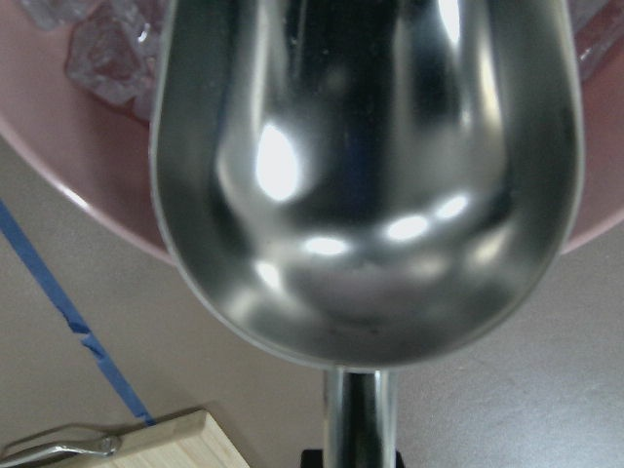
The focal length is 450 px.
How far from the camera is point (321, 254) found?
0.11 metres

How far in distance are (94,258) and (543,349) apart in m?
0.27

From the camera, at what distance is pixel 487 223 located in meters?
0.11

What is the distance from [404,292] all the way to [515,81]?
0.192 ft

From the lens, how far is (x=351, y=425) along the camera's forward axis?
0.10 m

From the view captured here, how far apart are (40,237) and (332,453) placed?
0.639ft

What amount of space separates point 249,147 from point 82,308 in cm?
19.1

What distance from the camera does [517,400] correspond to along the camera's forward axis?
296mm

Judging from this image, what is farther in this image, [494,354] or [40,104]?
[494,354]

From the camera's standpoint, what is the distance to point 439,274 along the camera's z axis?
0.11 m

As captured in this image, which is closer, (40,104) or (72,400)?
(40,104)

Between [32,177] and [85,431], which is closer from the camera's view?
[32,177]

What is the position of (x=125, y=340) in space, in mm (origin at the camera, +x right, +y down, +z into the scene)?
(-109, 63, 262)

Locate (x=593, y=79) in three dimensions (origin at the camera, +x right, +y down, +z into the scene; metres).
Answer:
(0.090, -0.049, 0.144)

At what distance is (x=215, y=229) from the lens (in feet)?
0.36

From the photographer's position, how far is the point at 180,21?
10.8 cm

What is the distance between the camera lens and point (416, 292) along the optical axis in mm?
109

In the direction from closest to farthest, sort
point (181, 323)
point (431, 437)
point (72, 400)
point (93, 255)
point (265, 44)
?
point (265, 44) → point (93, 255) → point (181, 323) → point (72, 400) → point (431, 437)

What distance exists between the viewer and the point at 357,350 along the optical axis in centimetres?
10.4

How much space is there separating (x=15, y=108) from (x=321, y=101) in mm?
72

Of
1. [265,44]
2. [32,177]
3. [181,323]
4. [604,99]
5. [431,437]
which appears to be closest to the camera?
[265,44]

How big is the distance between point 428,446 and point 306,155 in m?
0.28

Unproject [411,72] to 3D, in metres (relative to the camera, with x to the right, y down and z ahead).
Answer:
(0.024, -0.038, 0.108)
